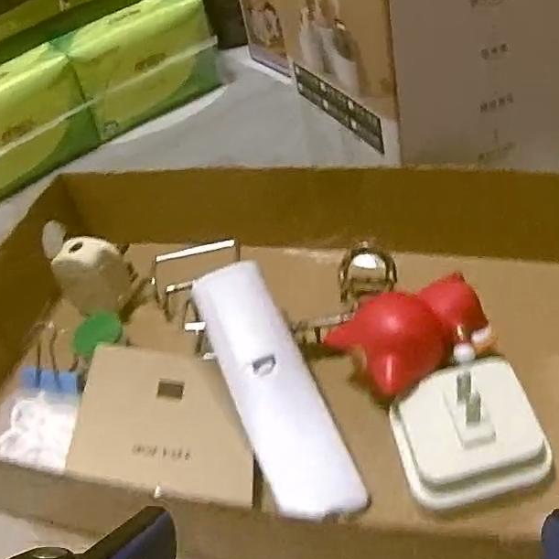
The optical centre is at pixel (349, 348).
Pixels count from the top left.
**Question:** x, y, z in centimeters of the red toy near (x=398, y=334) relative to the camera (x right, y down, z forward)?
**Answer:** [1.7, -0.9, 30.0]

